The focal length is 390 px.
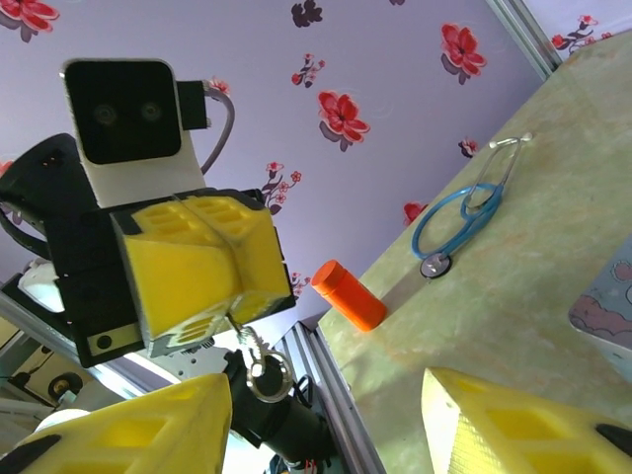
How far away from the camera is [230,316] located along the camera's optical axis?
0.444ft

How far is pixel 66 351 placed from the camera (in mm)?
559

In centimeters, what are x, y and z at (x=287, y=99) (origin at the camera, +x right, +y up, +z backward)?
(-5.7, 25.6, -71.0)

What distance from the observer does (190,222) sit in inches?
5.15

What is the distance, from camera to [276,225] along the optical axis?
0.747 m

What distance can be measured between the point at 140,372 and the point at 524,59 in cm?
94.6

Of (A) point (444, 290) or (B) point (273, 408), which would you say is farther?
(A) point (444, 290)

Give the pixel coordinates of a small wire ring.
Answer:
(268, 376)

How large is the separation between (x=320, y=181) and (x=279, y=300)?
24.35 inches

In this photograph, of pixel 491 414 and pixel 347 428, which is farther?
pixel 347 428

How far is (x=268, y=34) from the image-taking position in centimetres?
68.3

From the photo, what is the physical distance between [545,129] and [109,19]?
72.6 centimetres

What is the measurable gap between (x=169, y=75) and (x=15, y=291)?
0.408 meters

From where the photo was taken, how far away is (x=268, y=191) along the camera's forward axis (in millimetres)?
732

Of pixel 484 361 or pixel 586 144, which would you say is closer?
pixel 484 361

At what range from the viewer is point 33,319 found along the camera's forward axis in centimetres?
51.7

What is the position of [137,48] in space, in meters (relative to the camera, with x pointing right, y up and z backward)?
(-0.307, 0.321, -0.646)

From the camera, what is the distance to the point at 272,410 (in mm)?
416
